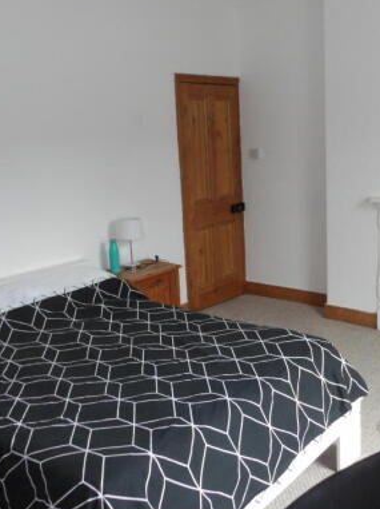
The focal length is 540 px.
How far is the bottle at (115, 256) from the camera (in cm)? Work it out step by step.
Edge pixels: (113, 239), (116, 274)
Real size ~ 25.6 cm
Size in the image = sqrt((116 - 113)**2 + (274 - 239)**2) = 35 px
Distance = focal length * real size / size in the image = 540 * 25.6 / 35 = 395.0 cm
